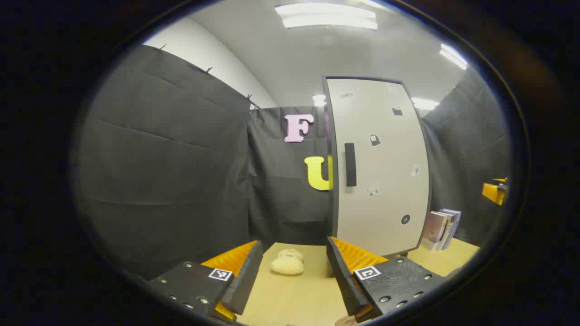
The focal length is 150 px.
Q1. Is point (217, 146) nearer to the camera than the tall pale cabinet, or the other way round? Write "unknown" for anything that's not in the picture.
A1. Between the tall pale cabinet and point (217, 146), the one more in the foreground is the tall pale cabinet.

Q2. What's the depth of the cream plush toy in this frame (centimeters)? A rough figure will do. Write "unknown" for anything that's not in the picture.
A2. The range from the camera to the cream plush toy is 49 cm.

